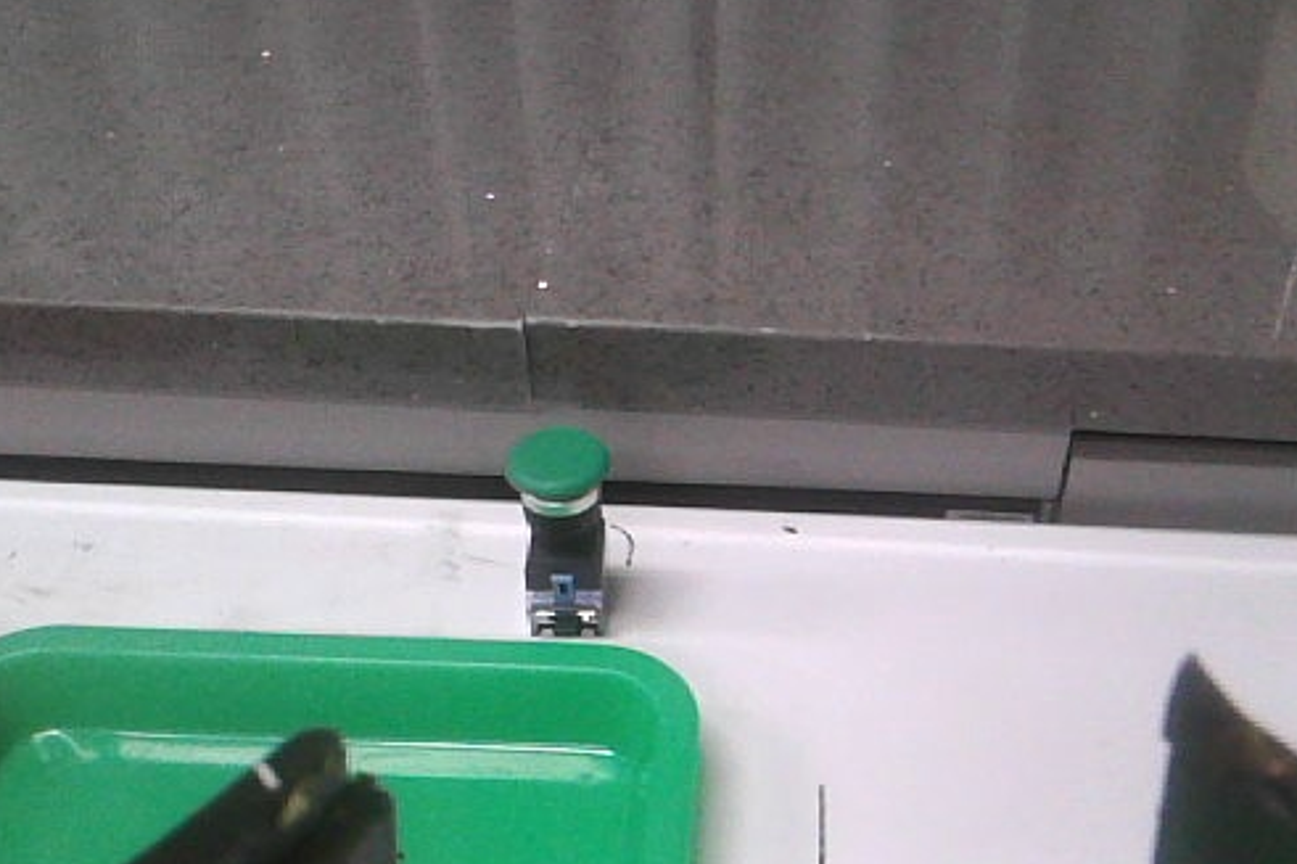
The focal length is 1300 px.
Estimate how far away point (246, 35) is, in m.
0.765
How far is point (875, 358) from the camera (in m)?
0.517
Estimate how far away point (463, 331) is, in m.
0.517
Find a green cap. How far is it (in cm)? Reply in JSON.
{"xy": [556, 463], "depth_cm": 47.9}
